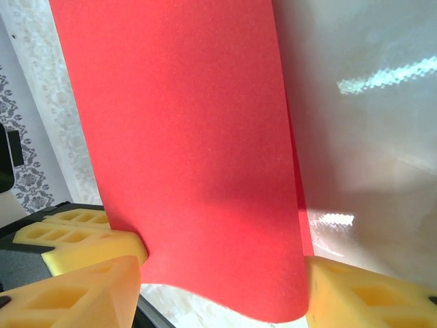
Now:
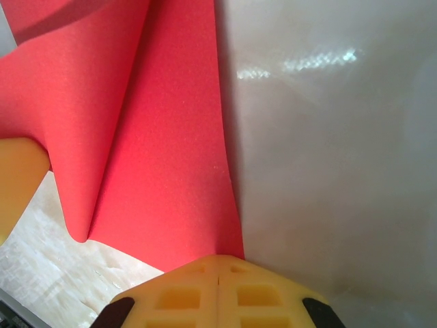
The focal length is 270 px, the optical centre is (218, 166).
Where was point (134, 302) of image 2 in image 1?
on the gripper
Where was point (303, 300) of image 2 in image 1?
on the gripper
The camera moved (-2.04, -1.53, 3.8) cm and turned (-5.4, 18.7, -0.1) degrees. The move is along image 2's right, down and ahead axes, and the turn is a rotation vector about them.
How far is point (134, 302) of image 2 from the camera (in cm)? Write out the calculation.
In image 1: it moves with the camera, so can't triangulate
Estimated depth ≈ 6.1 cm
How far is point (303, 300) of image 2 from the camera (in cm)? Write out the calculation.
In image 1: it moves with the camera, so can't triangulate
Estimated depth ≈ 6.2 cm
